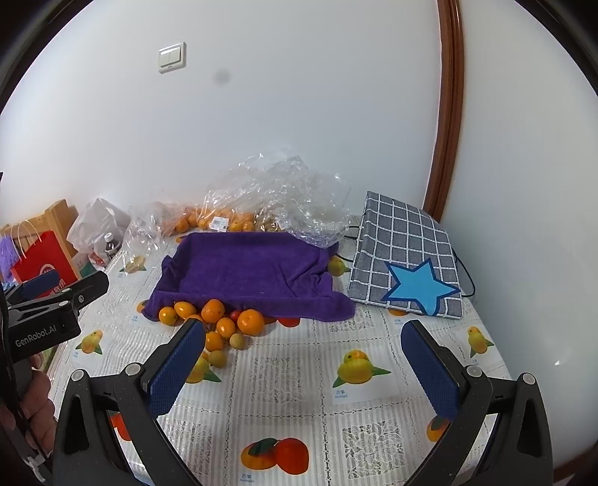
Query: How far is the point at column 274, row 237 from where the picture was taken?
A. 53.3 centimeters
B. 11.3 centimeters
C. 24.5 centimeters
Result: A. 53.3 centimeters
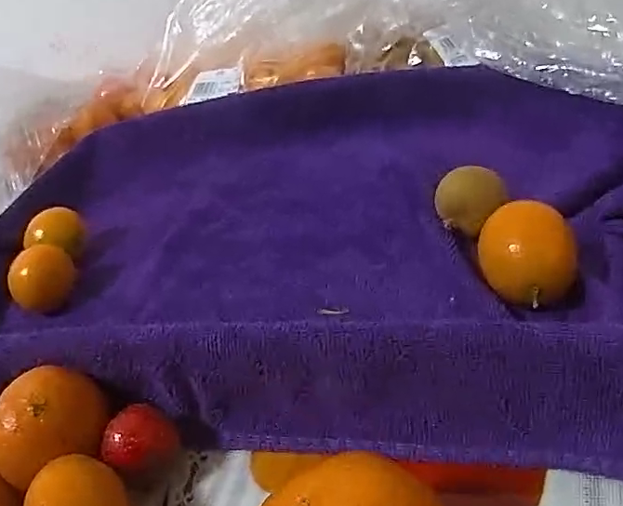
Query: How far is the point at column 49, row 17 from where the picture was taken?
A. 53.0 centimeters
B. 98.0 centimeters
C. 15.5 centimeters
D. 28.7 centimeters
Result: A. 53.0 centimeters
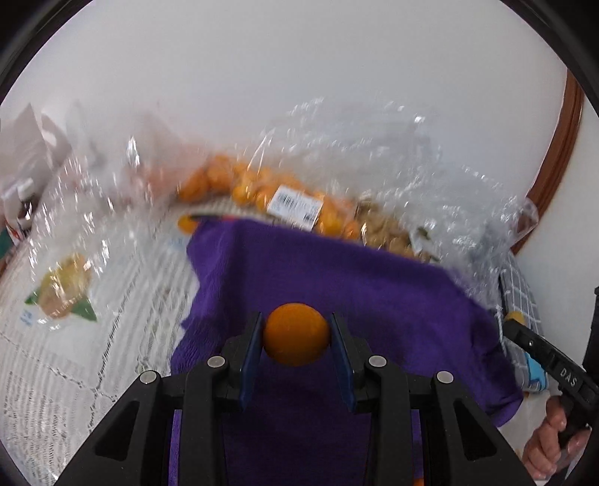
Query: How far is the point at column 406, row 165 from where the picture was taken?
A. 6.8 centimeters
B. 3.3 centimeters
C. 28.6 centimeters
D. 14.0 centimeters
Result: C. 28.6 centimeters
